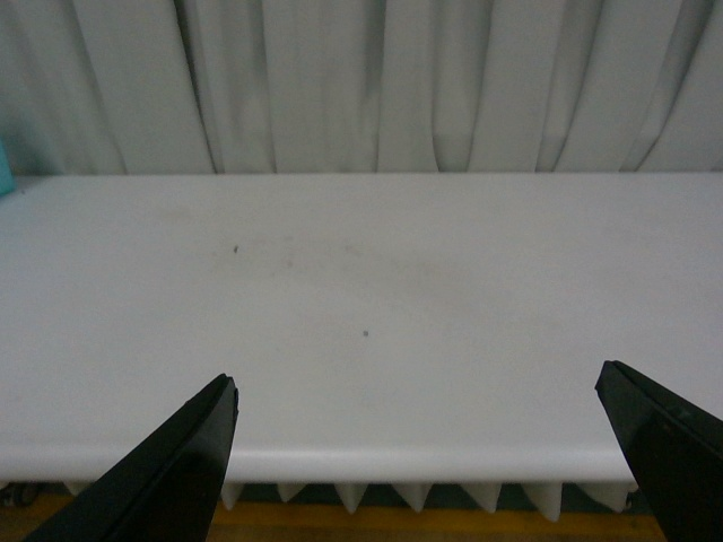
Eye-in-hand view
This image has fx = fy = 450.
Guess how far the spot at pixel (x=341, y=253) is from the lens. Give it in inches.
20.3 inches
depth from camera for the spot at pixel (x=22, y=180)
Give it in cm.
70.7 centimetres
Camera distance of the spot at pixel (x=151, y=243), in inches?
21.3 inches
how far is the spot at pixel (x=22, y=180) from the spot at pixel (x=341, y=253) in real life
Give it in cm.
56.4 centimetres
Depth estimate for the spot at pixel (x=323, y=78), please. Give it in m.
0.586 metres
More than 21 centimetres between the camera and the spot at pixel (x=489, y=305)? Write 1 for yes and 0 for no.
1
